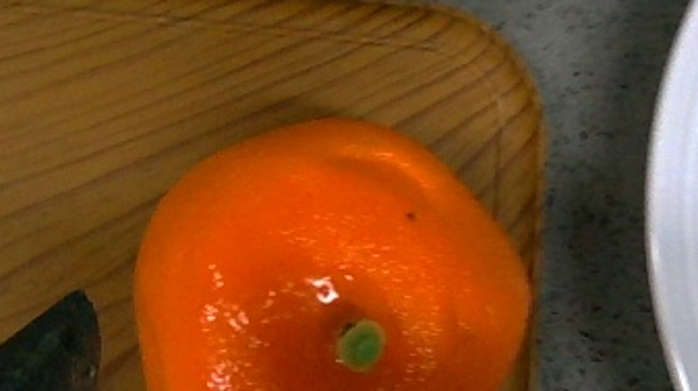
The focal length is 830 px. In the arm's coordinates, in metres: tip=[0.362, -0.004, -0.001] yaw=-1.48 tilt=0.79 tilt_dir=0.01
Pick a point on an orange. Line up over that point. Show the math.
Orange: at (334, 311)
Going straight down, the gripper lands at: (399, 342)
Offset right in the image ≈ -0.011 m
Offset up in the image ≈ 0.005 m
Image right, in the arm's axes = (cos(yaw), sin(yaw)) = (cos(-1.48), sin(-1.48)) = (0.091, -0.996)
Image up, in the arm's axes = (-sin(yaw), cos(yaw)) = (0.996, 0.091)
Move = offset right × image right + offset up × image up = -0.011 × (0.091, -0.996) + 0.005 × (0.996, 0.091) = (0.004, 0.011) m
New position = tip + move = (0.362, -0.004) + (0.004, 0.011) = (0.366, 0.007) m
Length of the move = √(0.004² + 0.011²) = 0.012 m
Already lined up (within 0.02 m)? 0.012 < 0.02, so yes
